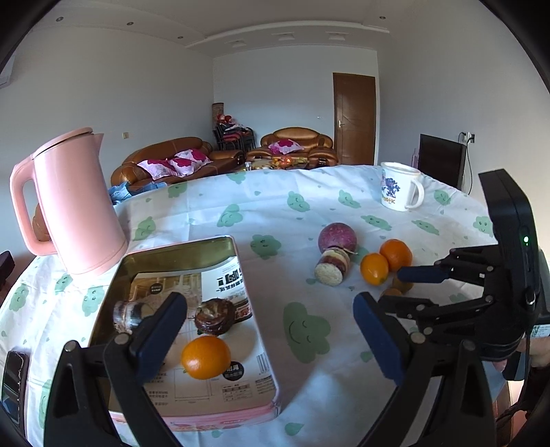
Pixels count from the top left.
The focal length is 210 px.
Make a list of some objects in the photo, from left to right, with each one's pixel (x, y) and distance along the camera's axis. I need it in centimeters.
orange fruit: [206, 357], 12.5 cm
rectangular metal tray: [207, 253], 25.8 cm
brown leather sofa: [223, 161], 308.5 cm
newspaper: [249, 383], 13.7 cm
pink floral pillow: [284, 146], 331.1 cm
brown leather sofa: [318, 149], 332.6 cm
purple round vegetable: [340, 235], 25.2 cm
orange fruit: [374, 267], 21.7 cm
orange fruit: [398, 254], 22.2 cm
white mug: [399, 182], 37.7 cm

